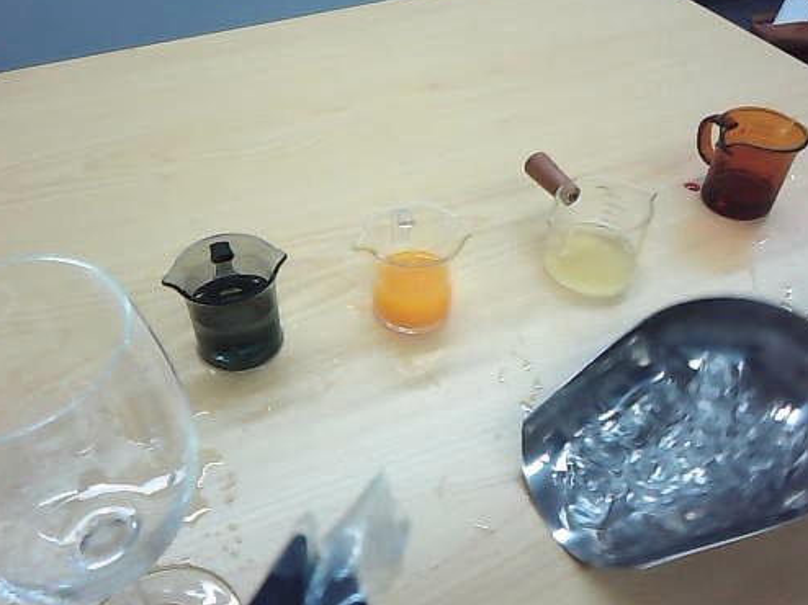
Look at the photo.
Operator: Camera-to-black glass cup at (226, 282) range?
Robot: Roughly 41.3 cm from the viewpoint.
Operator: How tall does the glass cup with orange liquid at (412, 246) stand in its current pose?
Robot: I'd say 5.5 cm.
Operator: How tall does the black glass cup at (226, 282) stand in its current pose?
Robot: Its top is 5.8 cm up.
